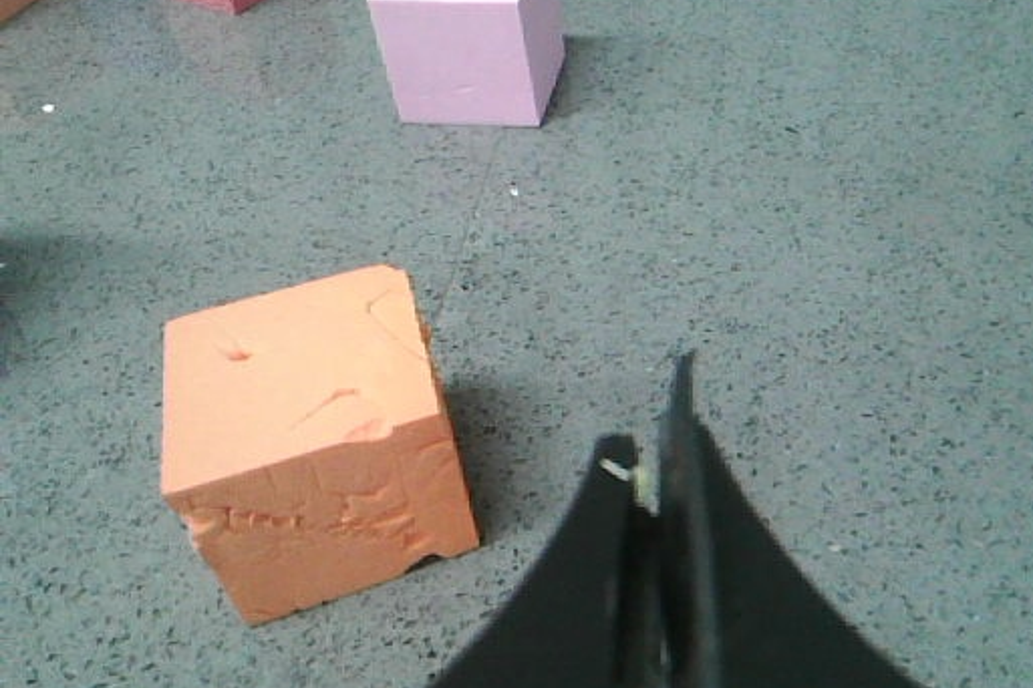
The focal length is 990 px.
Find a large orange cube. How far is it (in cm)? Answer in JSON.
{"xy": [313, 437], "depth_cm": 23.3}
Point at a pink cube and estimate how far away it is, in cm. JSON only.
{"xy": [466, 29], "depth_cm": 40.0}
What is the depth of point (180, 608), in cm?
26.8
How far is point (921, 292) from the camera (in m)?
0.341
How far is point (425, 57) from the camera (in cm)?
41.1
